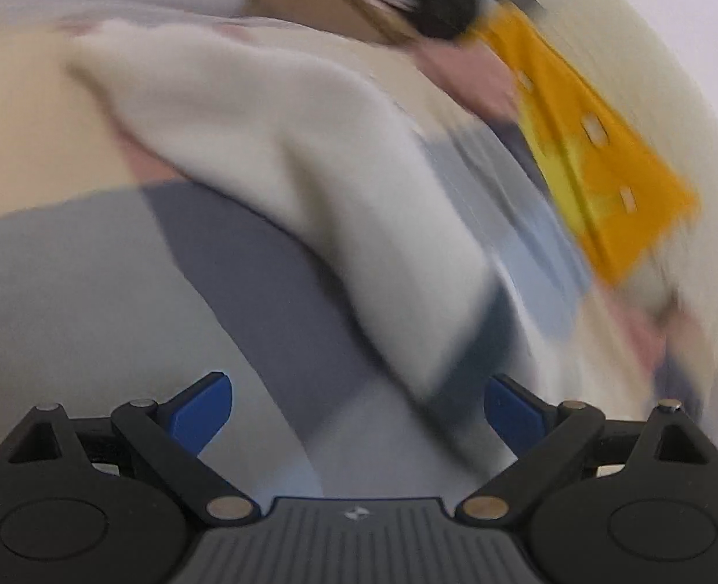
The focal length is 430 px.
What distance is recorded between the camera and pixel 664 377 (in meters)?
0.72

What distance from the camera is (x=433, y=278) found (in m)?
0.25

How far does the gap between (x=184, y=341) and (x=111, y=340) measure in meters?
0.04

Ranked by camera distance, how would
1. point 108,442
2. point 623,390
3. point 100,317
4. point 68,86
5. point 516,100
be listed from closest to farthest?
point 108,442
point 100,317
point 68,86
point 623,390
point 516,100

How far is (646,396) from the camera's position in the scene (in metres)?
0.67

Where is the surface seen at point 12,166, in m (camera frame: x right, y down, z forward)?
(-0.184, -0.064, 0.172)

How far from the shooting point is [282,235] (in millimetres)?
284

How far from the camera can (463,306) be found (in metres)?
0.25

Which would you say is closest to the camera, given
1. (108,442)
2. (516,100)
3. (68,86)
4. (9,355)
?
(108,442)

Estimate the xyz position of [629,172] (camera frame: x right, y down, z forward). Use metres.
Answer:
(0.594, -0.259, 0.813)

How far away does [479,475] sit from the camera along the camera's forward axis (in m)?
0.29

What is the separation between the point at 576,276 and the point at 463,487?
20.33 inches

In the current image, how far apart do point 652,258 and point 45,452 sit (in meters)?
1.19

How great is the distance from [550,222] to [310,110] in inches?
21.54

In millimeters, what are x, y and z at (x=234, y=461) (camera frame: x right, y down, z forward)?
(-57, 78, 187)

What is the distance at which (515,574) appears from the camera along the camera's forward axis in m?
0.05

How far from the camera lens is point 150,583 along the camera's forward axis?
0.04m

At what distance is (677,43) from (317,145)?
119.4 centimetres

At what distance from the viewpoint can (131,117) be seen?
233mm

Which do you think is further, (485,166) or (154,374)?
(485,166)

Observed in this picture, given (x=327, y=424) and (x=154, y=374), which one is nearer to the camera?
(x=154, y=374)

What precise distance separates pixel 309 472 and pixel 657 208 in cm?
95.5

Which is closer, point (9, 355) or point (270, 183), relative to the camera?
point (9, 355)
